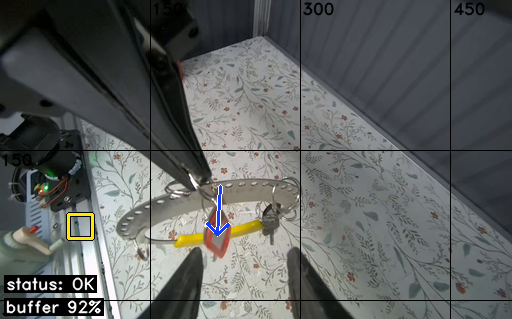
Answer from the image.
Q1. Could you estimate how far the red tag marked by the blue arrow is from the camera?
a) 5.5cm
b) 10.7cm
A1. b) 10.7cm

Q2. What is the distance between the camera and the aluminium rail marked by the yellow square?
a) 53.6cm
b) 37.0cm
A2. b) 37.0cm

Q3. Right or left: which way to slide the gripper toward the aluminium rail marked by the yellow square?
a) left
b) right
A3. a) left

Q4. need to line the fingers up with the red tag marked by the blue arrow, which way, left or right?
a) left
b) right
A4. a) left

